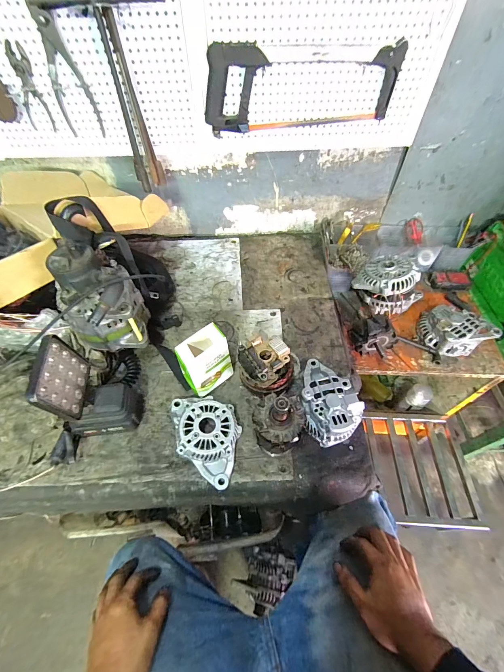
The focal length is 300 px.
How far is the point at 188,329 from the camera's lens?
28.51 inches

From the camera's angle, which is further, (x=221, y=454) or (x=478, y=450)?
(x=478, y=450)

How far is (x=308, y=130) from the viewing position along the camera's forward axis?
2.319 ft

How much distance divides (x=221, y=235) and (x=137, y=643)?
3.050 ft

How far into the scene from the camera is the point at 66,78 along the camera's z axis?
60.6cm

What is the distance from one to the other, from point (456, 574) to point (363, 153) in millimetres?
1232

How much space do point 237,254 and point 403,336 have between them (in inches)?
20.47

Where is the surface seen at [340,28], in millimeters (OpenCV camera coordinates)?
(167, -581, 560)

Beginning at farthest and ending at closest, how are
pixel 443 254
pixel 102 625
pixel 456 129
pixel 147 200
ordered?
pixel 443 254
pixel 456 129
pixel 147 200
pixel 102 625

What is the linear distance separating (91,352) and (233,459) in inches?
15.13

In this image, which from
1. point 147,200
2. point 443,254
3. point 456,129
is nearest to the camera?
point 147,200

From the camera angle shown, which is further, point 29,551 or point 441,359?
point 29,551

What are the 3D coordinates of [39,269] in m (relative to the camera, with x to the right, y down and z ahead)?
(-0.390, -0.122, 0.542)

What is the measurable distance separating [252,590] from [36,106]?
1.26 m

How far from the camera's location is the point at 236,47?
21.96 inches

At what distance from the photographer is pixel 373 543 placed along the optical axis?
45.5 cm

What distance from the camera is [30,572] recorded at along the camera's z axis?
889 mm

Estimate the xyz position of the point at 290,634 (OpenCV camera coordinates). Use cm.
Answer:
(5.2, 40.3, 40.0)

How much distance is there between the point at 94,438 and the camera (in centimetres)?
57.3

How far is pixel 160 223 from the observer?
924 mm

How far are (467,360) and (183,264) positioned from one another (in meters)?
0.80

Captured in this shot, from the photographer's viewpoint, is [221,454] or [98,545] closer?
[221,454]

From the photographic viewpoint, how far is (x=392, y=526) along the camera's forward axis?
0.55m
